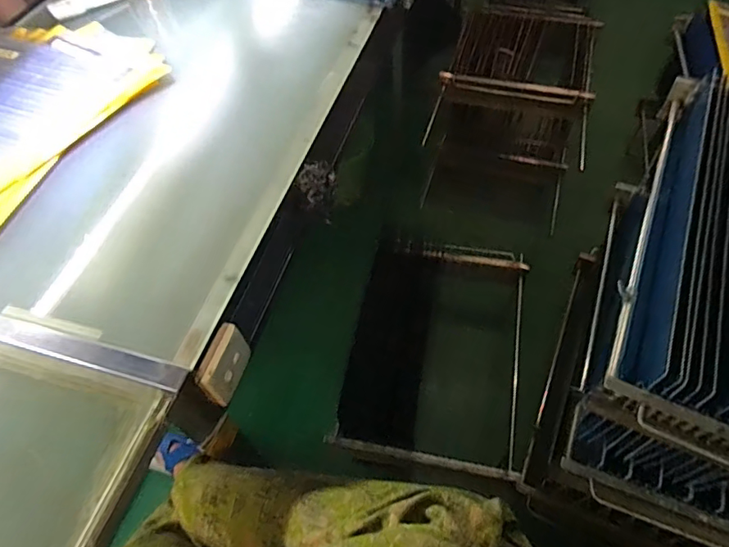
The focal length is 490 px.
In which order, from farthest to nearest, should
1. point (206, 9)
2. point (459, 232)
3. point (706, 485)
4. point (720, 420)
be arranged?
point (459, 232) → point (206, 9) → point (706, 485) → point (720, 420)

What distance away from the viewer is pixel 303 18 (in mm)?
1045

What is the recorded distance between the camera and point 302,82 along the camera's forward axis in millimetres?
910

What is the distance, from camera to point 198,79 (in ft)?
3.923

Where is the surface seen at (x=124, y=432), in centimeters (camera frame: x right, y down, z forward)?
(-26.1, 17.3, 53.8)

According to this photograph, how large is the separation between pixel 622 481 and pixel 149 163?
1.129 meters

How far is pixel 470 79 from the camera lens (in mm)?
1353

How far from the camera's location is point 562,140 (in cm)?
143.7

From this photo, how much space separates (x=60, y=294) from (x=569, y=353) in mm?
1090

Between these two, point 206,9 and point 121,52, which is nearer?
point 121,52

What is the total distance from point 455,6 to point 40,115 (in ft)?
4.339

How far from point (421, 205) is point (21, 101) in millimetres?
1021

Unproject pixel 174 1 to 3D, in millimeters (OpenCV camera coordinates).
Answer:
(-430, -614, 1115)

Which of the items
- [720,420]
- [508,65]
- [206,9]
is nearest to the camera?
[720,420]

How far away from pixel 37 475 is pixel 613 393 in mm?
650

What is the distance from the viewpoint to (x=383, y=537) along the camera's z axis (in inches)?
19.31

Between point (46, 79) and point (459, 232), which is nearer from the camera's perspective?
point (46, 79)

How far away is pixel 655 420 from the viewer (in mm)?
599

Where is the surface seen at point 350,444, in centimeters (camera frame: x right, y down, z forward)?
(-2.9, 36.4, 105.2)

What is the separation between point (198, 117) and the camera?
3.992 ft

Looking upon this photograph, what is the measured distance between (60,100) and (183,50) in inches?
16.49

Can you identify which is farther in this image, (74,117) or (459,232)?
(459,232)

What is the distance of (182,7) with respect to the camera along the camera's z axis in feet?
3.692
